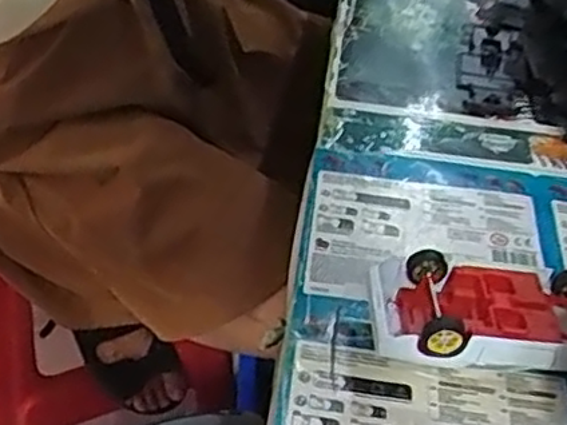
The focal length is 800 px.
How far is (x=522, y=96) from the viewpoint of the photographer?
0.589 metres

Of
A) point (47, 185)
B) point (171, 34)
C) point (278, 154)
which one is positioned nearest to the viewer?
point (47, 185)

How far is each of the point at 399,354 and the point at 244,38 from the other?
636mm

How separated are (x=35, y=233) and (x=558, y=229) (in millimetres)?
500

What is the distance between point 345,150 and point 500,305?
0.176 metres

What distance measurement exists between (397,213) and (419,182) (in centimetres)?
3.7

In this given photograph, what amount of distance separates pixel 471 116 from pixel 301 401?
28.6 cm

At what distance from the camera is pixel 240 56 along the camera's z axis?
2.963 ft

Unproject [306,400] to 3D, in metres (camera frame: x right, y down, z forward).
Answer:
(0.011, 0.088, 0.377)

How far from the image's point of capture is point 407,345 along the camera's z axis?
374 mm

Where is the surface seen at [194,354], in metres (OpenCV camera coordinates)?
(-0.111, 0.178, 1.005)

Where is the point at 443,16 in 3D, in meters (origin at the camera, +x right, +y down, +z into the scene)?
(0.140, -0.172, 0.708)

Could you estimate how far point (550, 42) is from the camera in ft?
2.106

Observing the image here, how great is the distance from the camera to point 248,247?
2.314ft

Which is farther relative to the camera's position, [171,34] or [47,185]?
[171,34]

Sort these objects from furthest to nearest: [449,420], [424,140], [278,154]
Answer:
[278,154] > [424,140] > [449,420]

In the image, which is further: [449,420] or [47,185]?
[47,185]

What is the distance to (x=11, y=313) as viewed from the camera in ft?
3.122

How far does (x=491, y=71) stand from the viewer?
2.064ft

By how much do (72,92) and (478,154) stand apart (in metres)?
0.385

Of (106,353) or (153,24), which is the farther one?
(106,353)

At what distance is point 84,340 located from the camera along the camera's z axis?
3.261 feet

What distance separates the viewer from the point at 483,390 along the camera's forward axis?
39.3 cm
